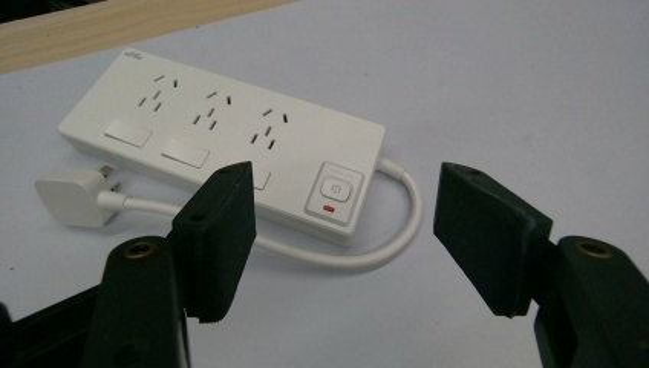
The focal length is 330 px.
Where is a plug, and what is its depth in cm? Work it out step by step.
Pixel: (71, 187)
Endpoints: (41, 200), (123, 194)
Size in pixels = √((123 − 41)² + (200 − 194)²) = 82 px
Actual size ≈ 5.1 cm
Depth = focal length × actual size / size in pixels = 330 × 5.1 / 82 = 20.5 cm
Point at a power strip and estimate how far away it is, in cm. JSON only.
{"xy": [167, 118], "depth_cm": 23.2}
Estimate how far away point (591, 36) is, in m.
0.312
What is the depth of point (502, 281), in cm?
8.1
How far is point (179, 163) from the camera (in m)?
0.217
